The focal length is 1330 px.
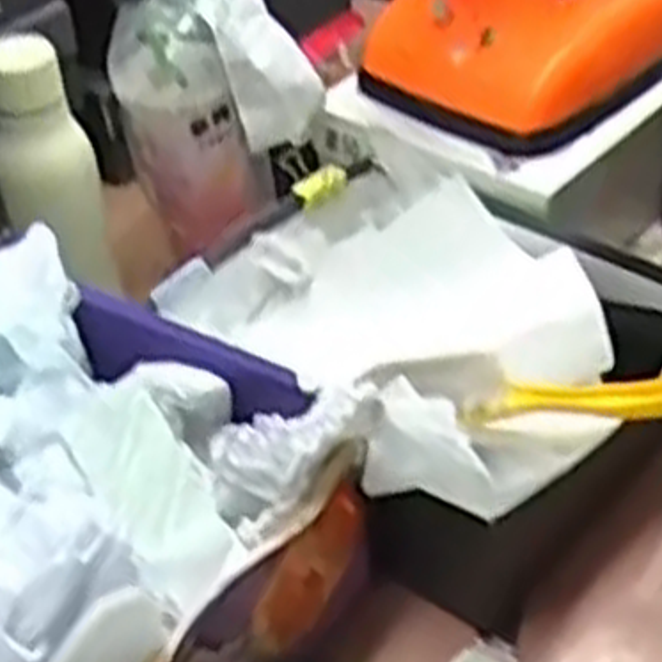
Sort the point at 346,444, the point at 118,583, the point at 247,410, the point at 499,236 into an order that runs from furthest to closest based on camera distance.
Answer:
the point at 499,236
the point at 247,410
the point at 346,444
the point at 118,583

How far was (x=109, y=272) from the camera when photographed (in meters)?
0.935

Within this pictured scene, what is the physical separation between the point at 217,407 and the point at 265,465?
58 millimetres

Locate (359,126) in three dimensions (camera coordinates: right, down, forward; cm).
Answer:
(2.1, -14.5, 97.3)

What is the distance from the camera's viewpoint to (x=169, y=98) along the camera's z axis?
35.44 inches

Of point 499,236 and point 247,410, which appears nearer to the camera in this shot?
point 247,410

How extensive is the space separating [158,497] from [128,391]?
0.209 ft

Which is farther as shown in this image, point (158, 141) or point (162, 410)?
point (158, 141)

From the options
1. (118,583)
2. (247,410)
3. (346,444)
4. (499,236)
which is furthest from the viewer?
(499,236)

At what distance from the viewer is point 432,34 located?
93.4 centimetres

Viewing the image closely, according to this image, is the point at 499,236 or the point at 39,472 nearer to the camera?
the point at 39,472

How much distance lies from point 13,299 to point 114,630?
233mm

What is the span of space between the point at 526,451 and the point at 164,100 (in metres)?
0.336

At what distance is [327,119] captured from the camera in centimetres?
99.3

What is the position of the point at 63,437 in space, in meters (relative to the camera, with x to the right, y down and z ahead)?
(-0.140, 0.056, 0.705)

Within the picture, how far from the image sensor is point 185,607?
2.085 feet

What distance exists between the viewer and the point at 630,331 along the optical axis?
86.5 centimetres

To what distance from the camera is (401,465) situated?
697 millimetres

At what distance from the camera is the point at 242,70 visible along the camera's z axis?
2.920 feet

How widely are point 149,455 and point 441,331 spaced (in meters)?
0.325

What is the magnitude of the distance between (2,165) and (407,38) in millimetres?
288

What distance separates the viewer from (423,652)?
0.760m

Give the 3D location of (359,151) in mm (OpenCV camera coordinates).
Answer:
(21, -128, 977)
